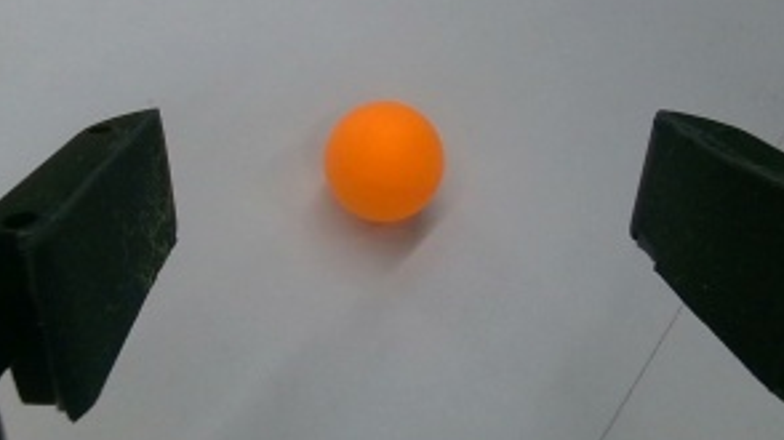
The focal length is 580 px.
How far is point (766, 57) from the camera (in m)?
0.29
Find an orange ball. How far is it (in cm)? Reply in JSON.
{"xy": [385, 158], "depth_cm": 17.6}
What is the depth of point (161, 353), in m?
0.17
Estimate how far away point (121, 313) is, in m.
0.08
